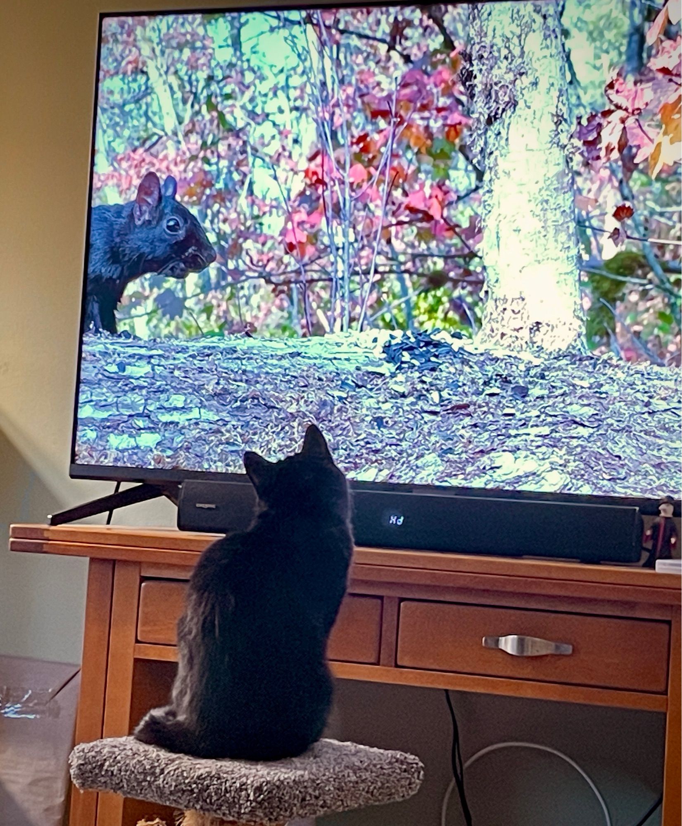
Could you tell me how far apart the desk drawer near (581, 666) and the small figurine near (661, 533) really are?
=> Estimated: 0.26 m.
What is the true 3D distance from the black cat near (263, 618) to the soundbar near (445, 521)?
=> I get 0.48 m.
The soundbar is how far from the camera?
=> That's 2.37 m.
